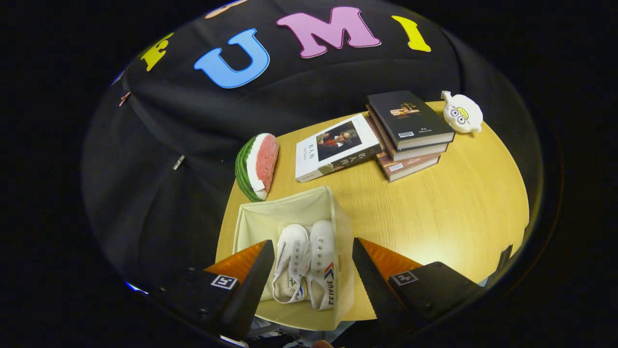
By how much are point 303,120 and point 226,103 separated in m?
0.38

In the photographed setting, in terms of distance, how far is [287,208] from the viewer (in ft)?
0.90

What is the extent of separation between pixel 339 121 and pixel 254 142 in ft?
1.12

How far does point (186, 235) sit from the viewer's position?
627 millimetres

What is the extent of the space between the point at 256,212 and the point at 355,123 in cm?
40.3

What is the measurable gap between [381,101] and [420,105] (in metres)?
0.13

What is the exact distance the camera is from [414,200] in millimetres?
327

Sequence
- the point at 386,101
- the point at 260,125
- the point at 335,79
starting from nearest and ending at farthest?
the point at 386,101 < the point at 335,79 < the point at 260,125

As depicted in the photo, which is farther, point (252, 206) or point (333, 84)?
point (333, 84)

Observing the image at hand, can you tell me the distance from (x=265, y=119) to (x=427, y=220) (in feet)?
2.46

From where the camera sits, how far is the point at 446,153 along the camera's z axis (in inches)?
13.45

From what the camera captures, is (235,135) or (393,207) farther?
(235,135)

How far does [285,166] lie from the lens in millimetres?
585

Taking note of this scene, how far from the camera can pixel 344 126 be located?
1.543 feet

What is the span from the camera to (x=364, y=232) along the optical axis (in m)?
0.34

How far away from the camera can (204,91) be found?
0.48 m

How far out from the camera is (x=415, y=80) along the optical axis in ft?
1.56

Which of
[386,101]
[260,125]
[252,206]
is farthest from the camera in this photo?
[260,125]

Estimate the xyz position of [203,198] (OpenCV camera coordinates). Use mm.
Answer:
(-658, 126, 788)

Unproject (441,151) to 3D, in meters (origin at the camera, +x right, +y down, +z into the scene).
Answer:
(0.338, -0.087, 0.309)

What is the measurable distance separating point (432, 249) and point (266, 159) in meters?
0.55

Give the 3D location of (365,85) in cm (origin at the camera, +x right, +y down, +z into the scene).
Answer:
(22.2, -46.1, 53.4)

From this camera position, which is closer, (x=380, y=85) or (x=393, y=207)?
(x=393, y=207)
